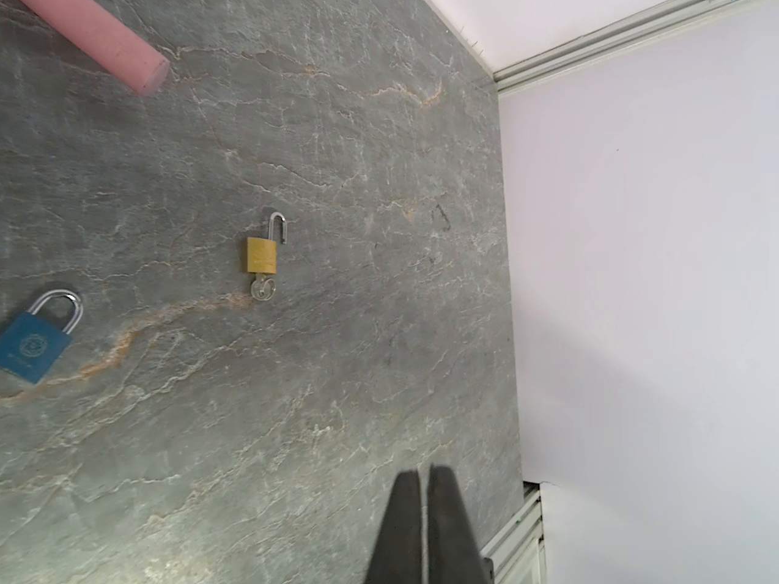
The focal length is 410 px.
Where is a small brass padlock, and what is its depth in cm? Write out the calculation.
Location: (259, 246)
Endpoints: (253, 297), (273, 212)
Apparent size = sqrt((273 - 253)^2 + (297 - 212)^2) = 87 px
Real size: about 6.4 cm
Distance from the camera = focal length * real size / apparent size = 410 * 6.4 / 87 = 30.2 cm
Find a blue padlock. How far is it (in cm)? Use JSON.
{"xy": [31, 343], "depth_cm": 19.7}
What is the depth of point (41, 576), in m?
0.199
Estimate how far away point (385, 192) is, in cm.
46.0
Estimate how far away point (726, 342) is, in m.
0.603
